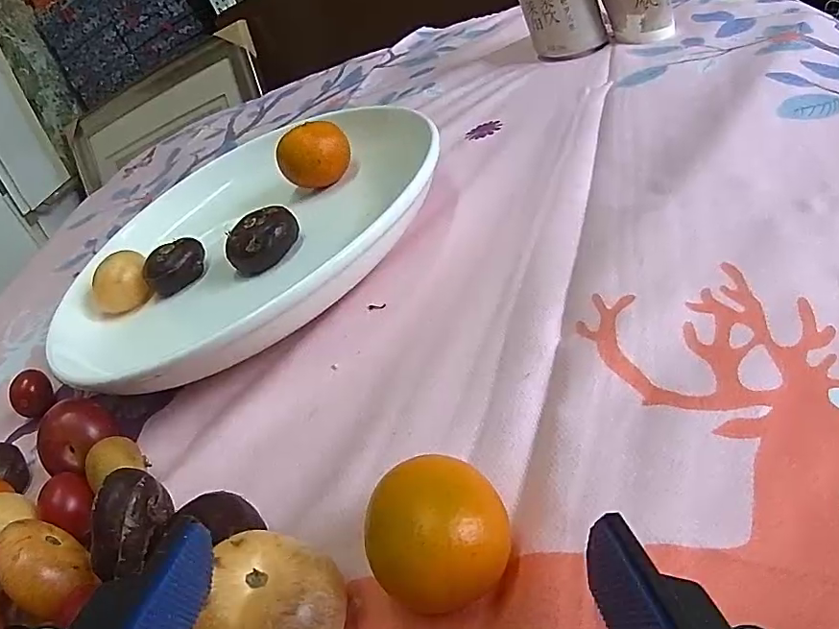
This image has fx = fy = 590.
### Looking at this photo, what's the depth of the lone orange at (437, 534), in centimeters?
13.1 cm from the camera.

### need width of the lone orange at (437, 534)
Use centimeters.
Close to 3.6 cm.

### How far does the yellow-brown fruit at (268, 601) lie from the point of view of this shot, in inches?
Close to 5.2 in.

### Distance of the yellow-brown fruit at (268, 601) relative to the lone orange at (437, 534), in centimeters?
Roughly 4.4 cm.

